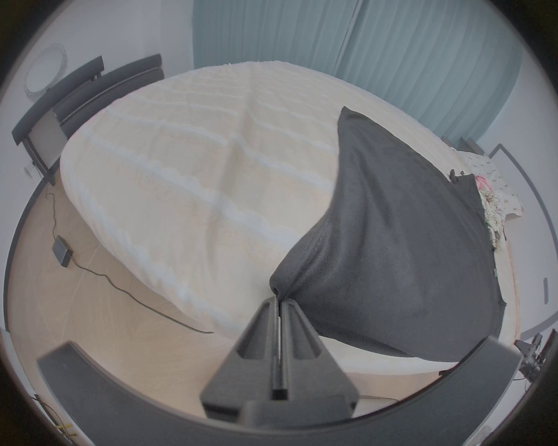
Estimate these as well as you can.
**Point 173,246 closer than 20 centimeters to the lens? (Y/N)**
Y

**closer to camera: point 289,181 or point 139,237?**
point 139,237

**Which one is deeper in the image, point 296,245 or point 257,86?**
point 257,86

